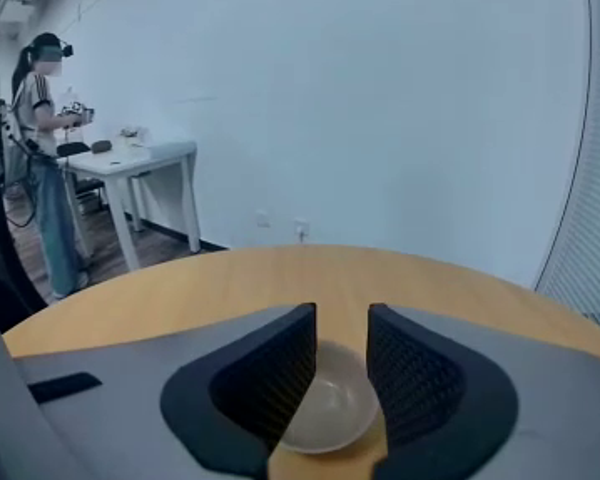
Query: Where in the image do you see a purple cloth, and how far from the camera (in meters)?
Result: Not visible
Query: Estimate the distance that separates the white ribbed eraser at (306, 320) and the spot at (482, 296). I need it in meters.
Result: Can't see any white ribbed eraser
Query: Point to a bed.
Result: Bed not visible
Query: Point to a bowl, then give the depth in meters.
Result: (323, 405), 0.248 m
